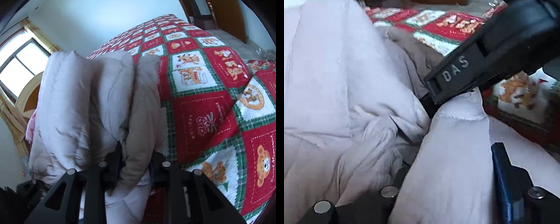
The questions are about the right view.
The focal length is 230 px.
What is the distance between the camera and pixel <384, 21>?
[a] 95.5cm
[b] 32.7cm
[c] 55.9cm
c
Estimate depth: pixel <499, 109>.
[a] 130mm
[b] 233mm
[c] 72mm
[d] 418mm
b
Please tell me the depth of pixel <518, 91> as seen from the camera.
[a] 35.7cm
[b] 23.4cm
b
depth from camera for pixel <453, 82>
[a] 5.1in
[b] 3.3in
a
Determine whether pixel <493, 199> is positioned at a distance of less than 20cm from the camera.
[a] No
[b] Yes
b
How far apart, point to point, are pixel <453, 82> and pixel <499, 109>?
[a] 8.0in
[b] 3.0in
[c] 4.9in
c
